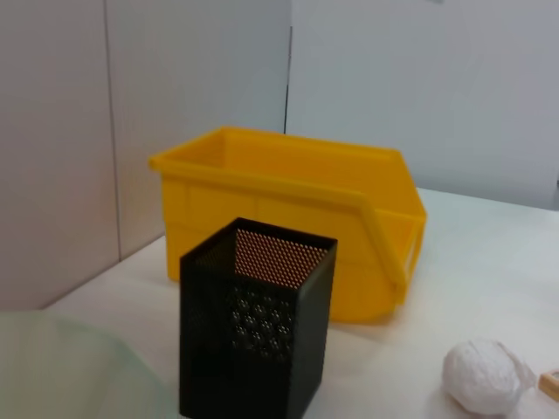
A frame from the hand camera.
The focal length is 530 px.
1. What's the 3D distance the point at [526, 107] to the point at [76, 353] (millimetres)? Digits only.
652
2. Give an estimate of the distance between the point at [170, 120] and the point at [515, 208]. [millimetres] Digits only.
465
3. Any idea how far the point at [212, 285] is from the point at [410, 249] (millimetres)? Digits only.
222
4. Which is the more distant of the point at [515, 208] and the point at [76, 353]?
point at [515, 208]
5. How far away does the point at [212, 285] sit from the point where this was shot (millimetres)? Digits only.
284
6. Distance of the point at [410, 249] from the lens (millimetres)? Digits only.
449
7. Camera-to-point at [170, 120] range (millimetres)? Digits only.
547
